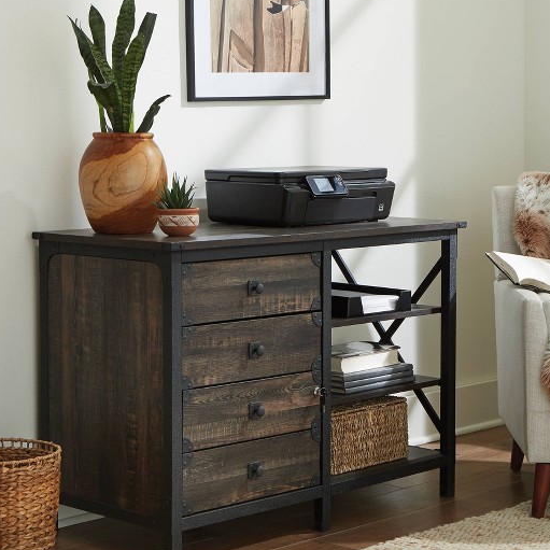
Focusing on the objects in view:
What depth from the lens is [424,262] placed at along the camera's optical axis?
251 inches

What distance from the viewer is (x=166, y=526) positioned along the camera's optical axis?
433cm

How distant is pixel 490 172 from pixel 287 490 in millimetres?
2353

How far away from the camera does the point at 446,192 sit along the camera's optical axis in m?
6.47

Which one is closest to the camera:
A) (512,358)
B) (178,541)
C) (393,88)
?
(178,541)

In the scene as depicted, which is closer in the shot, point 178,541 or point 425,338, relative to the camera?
point 178,541

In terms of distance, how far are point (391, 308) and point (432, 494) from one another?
612mm

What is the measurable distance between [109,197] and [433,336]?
2.17m

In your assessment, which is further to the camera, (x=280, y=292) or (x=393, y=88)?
(x=393, y=88)

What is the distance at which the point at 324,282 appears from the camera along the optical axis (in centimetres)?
474

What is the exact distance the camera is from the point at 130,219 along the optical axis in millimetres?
4566

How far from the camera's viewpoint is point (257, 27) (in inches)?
215

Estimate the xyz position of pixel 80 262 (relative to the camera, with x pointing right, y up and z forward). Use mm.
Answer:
(-484, 32, 4598)

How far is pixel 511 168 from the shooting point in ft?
22.6

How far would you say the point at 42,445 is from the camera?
180 inches

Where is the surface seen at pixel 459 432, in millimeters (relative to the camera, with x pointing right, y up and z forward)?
(652, -557, 6571)

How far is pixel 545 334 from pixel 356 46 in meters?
1.47

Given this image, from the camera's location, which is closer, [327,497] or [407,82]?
[327,497]

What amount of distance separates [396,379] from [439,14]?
1.64 meters

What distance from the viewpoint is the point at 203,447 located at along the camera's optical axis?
14.3 ft

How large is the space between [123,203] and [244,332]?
1.43 ft

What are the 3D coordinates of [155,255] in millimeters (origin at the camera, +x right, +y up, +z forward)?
(-275, 45, 4270)

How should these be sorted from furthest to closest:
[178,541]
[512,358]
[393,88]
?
[393,88], [512,358], [178,541]
